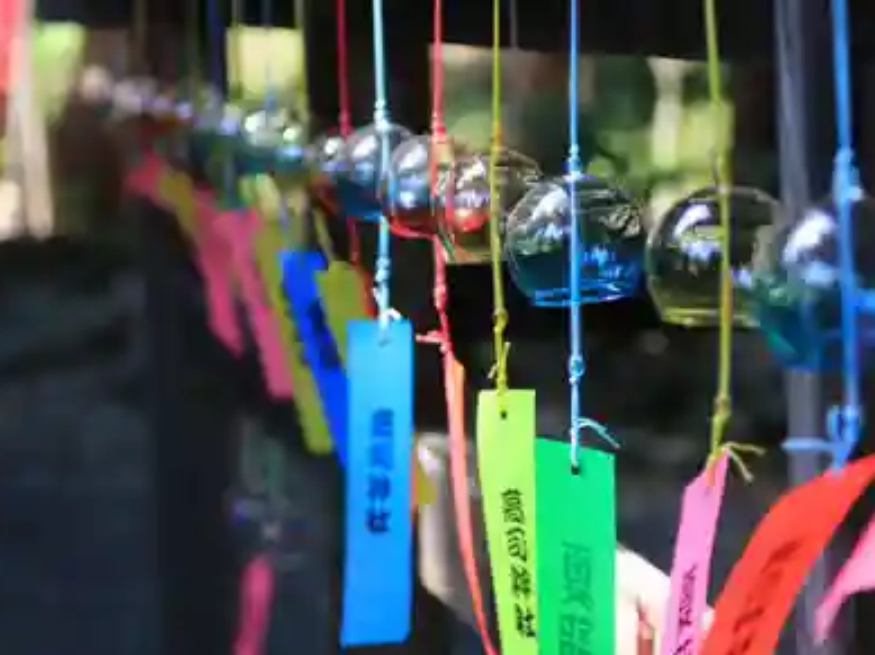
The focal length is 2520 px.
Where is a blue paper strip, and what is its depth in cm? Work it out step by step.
Position in the image: (379, 485)
Edges: (376, 644), (379, 322)
Apparent size = sqrt((379 - 376)**2 + (644 - 322)**2) = 322 px
True size ~ 19.3 cm
Distance from the camera = focal length * true size / apparent size = 2520 * 19.3 / 322 = 151.0 cm
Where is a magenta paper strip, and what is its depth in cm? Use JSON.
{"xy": [689, 588], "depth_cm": 127.1}
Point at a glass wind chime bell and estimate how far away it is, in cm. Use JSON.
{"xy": [815, 284], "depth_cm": 114.2}
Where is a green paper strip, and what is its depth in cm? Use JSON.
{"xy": [576, 595], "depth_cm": 133.2}
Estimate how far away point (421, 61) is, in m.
1.983
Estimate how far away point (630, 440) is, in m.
1.978
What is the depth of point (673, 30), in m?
1.825
